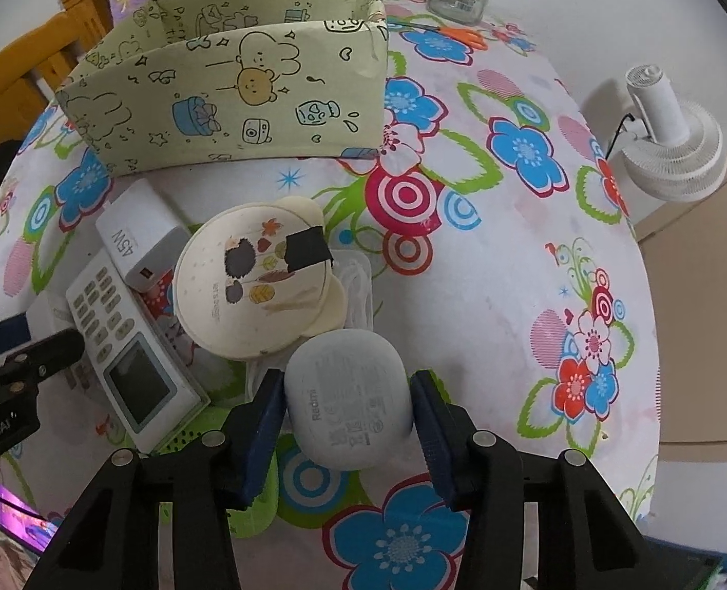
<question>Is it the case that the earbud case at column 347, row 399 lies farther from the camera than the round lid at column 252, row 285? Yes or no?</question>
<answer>No.</answer>
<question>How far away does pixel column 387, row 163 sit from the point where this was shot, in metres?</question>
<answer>Approx. 0.199 metres.</answer>
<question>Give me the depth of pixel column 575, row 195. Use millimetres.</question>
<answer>Approx. 214 millimetres.</answer>
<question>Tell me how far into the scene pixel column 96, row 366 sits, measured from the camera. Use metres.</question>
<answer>Approx. 0.120 metres.</answer>
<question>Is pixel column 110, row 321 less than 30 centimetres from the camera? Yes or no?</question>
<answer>Yes.</answer>
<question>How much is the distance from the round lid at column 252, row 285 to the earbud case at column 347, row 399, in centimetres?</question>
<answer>Approx. 6.2 centimetres.</answer>
